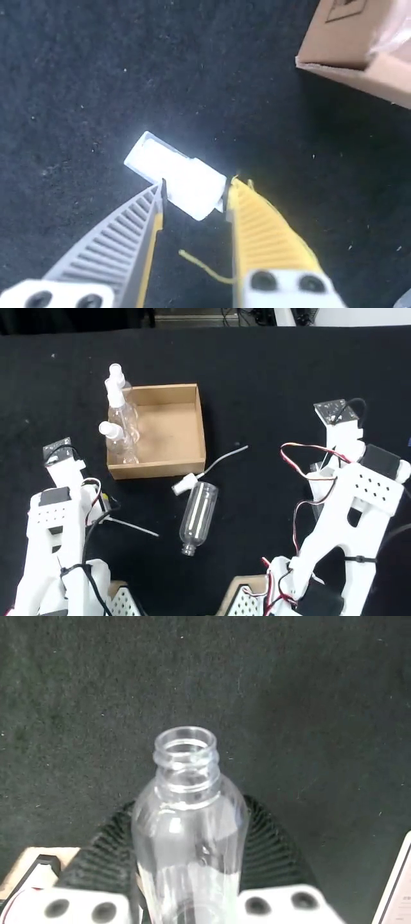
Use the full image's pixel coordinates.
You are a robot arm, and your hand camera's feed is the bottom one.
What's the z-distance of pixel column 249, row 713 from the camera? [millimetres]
199 mm
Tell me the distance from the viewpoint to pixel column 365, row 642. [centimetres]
18.6 cm
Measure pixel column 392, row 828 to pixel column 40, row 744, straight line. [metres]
0.274 m
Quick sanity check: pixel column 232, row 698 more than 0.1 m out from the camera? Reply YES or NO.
YES
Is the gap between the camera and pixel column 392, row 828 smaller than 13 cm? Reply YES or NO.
NO
